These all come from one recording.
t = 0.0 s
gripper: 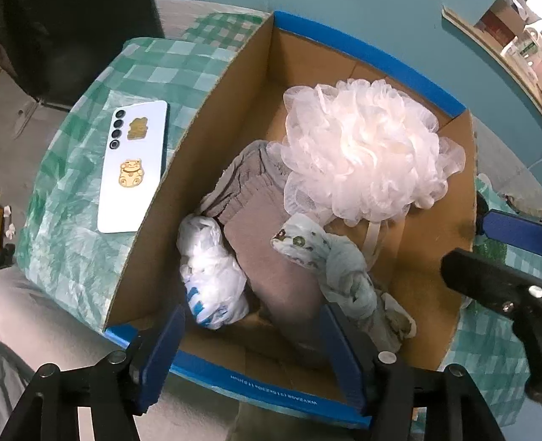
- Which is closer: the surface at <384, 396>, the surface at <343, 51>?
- the surface at <384, 396>
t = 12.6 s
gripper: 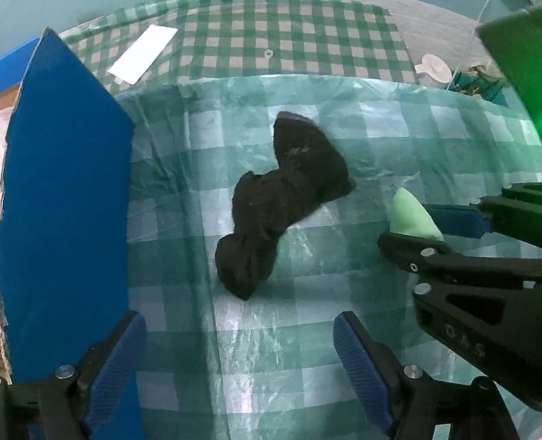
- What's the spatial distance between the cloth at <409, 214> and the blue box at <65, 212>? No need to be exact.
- 7 inches
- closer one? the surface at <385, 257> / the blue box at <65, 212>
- the blue box at <65, 212>
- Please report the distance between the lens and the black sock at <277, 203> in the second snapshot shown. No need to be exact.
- 6 inches
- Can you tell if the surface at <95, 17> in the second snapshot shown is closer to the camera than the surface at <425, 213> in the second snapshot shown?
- no
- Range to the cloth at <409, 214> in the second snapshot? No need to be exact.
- 6 inches
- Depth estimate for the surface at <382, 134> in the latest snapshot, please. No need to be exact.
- 7 inches
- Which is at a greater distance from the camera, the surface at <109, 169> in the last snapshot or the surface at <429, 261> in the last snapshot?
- the surface at <109, 169> in the last snapshot
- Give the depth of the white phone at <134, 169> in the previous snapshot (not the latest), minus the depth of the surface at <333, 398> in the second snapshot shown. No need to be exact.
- 4 inches
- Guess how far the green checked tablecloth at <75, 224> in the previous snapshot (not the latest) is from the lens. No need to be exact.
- 9 inches
